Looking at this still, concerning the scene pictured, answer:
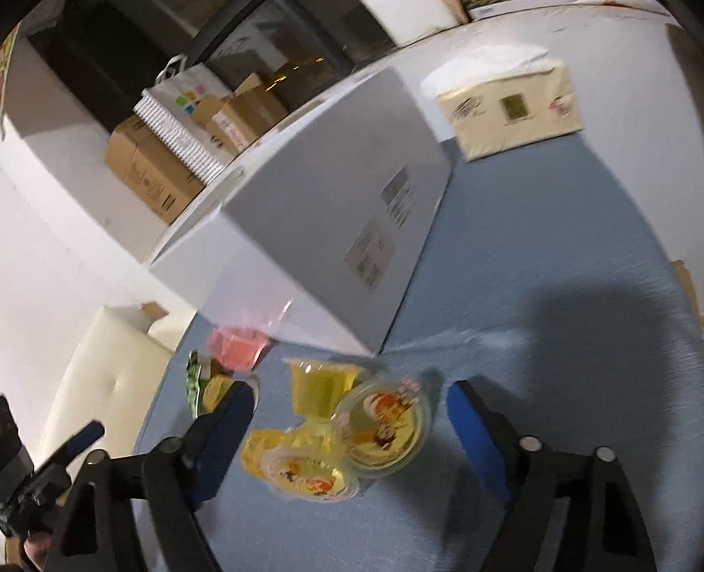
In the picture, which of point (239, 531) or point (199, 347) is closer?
point (239, 531)

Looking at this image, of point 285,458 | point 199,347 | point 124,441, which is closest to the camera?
point 285,458

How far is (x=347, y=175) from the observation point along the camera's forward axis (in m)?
0.15

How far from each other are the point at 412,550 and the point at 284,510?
0.08 metres

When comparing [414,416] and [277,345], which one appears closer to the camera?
[414,416]

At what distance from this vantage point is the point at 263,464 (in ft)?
0.38

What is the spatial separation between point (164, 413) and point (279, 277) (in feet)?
1.01

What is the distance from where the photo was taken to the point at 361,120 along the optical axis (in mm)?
162

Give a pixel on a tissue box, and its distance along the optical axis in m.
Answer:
(511, 106), 0.193 m

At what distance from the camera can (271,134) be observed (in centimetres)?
38.5

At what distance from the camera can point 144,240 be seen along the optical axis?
32.60 inches

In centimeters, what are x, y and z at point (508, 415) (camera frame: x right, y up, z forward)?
(6.9, -5.5, 10.4)

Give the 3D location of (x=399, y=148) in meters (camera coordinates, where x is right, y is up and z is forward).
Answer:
(0.035, 0.100, 0.192)

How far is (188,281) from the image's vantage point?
0.21 metres

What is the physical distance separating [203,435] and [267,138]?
426mm

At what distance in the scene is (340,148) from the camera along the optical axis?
0.15 meters

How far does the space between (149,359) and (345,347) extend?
4.392 ft

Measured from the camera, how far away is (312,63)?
722 millimetres

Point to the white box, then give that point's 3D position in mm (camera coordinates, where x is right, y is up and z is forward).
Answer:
(329,222), at (-11, 32, 143)
